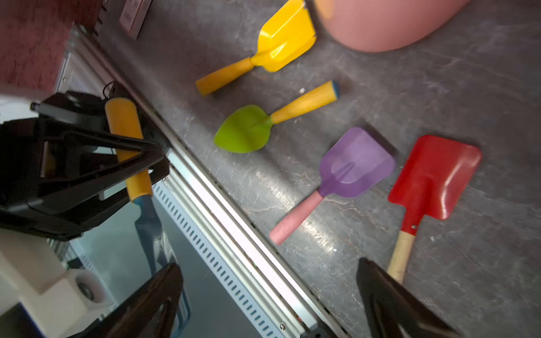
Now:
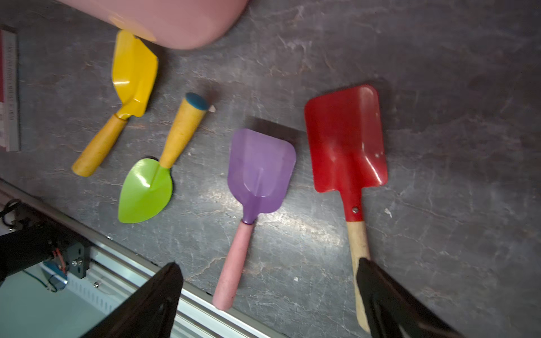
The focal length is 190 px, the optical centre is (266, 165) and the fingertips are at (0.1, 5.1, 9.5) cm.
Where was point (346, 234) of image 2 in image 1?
[394, 239]
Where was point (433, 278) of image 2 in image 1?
[438, 295]
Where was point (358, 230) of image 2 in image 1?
[409, 240]
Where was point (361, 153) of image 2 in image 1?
[439, 192]
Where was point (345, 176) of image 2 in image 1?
[417, 201]
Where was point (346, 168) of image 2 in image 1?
[421, 195]
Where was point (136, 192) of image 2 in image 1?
[235, 127]
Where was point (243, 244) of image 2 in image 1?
[311, 208]
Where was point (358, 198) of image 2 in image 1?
[418, 219]
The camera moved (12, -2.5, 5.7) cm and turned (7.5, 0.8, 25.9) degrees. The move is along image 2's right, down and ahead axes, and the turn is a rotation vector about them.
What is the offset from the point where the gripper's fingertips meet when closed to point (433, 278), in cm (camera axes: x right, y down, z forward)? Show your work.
In image 1: (438, 295)
Lens distortion: small, but non-square pixels can throw off triangulation
Depth: about 18.6 cm
Right of the camera: about 16.4 cm
Down from the camera: about 10.4 cm
From the fingertips = (right, down, depth) - fingertips = (16.4, 10.4, 18.6) - (0.1, 5.1, 9.5) = (16.3, 5.3, 9.1) cm
Between the fingers? no
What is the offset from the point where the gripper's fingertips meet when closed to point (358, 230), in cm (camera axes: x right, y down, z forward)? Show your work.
In image 1: (409, 240)
Lens distortion: small
With the camera's turn undone = (409, 240) rotated by (-7.5, -0.8, -25.9) degrees = (435, 195)
Disparity in x = 435 - 358 = 77 px
Pixels from centre = 435 - 266 = 169 px
Depth = (focal length * move right - pixels from centre * move ahead) / disparity = (190 * 12 - 169 * 5.7) / 77 = (2280 - 963.3) / 77 = 1316.7 / 77 = 17.1 cm
Right of the camera: about 8.3 cm
Down from the camera: about 5.5 cm
From the fingertips = (right, down, depth) - fingertips = (8.3, 5.5, 17.1) - (0.1, 5.1, 9.5) = (8.2, 0.4, 7.6) cm
Between the fingers? no
